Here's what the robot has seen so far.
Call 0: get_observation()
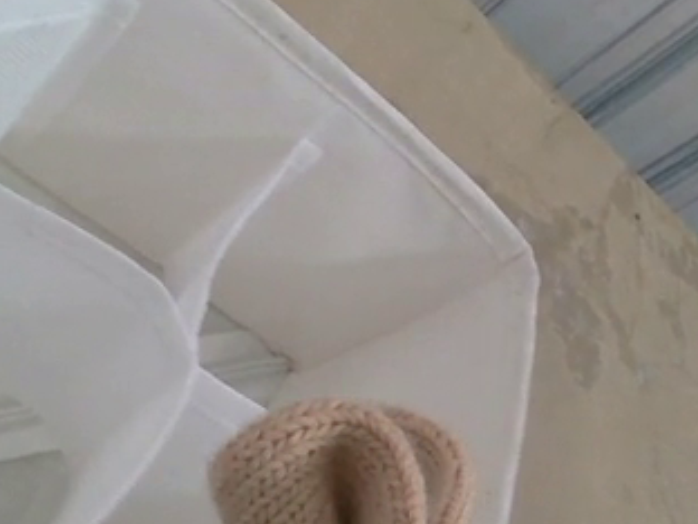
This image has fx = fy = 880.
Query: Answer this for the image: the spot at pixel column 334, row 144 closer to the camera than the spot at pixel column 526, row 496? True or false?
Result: true
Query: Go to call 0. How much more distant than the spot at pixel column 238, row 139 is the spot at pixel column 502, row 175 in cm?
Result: 24.7 cm
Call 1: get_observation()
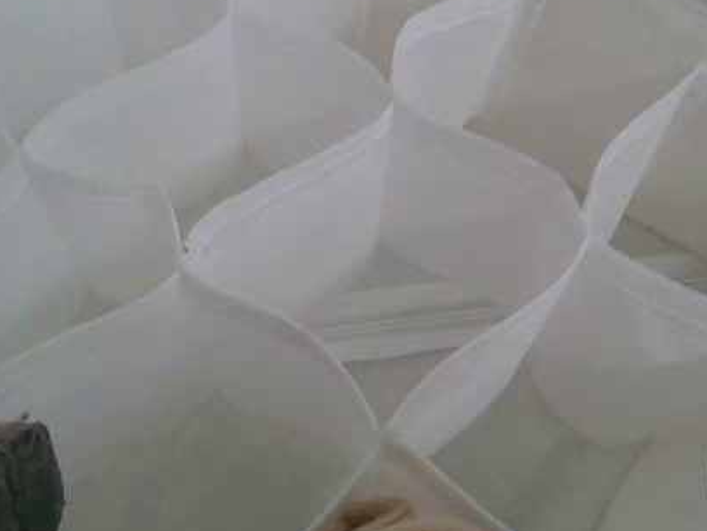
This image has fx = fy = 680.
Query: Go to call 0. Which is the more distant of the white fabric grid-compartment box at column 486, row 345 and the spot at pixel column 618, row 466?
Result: the spot at pixel column 618, row 466
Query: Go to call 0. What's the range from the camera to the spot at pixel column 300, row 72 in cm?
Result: 22.6 cm
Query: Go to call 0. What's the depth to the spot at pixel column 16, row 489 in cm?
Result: 22.3 cm
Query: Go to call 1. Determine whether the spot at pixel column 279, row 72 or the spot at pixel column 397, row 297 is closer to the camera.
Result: the spot at pixel column 279, row 72
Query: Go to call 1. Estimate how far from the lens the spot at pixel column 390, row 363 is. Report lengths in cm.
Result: 23.9 cm
